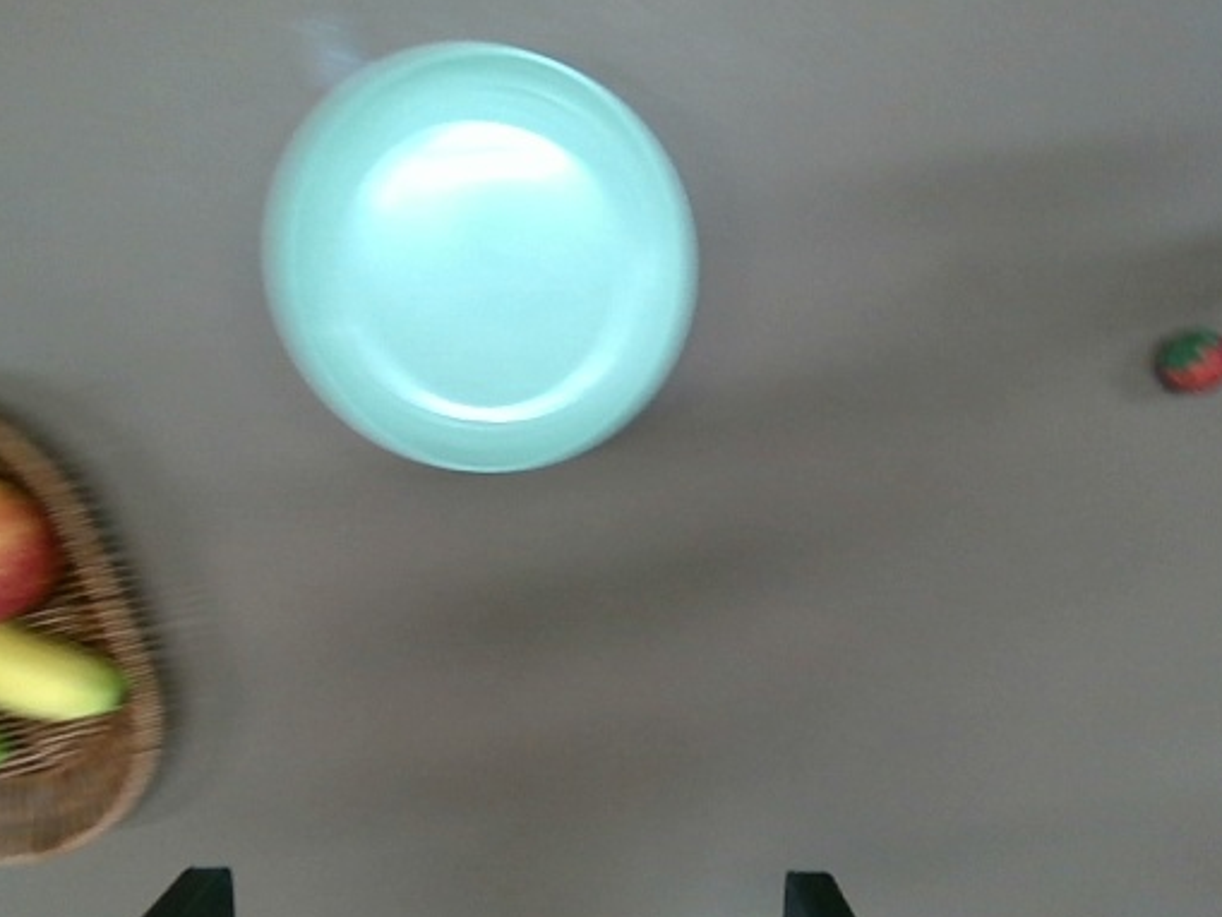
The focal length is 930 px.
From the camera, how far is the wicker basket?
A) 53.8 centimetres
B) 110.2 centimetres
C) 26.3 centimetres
A)
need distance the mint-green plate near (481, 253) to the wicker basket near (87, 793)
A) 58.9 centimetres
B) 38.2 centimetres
B)
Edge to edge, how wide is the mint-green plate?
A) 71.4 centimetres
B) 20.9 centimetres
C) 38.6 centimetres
B)
